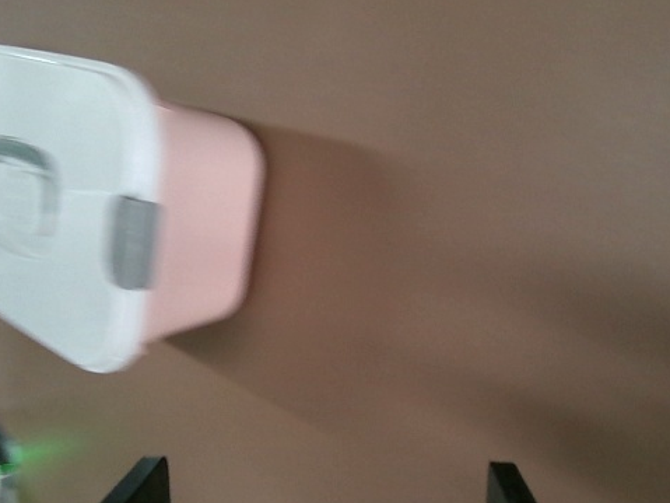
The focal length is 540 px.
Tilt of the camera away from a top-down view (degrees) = 37 degrees
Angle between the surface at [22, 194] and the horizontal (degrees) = 1 degree
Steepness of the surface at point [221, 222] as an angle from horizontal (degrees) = 78 degrees
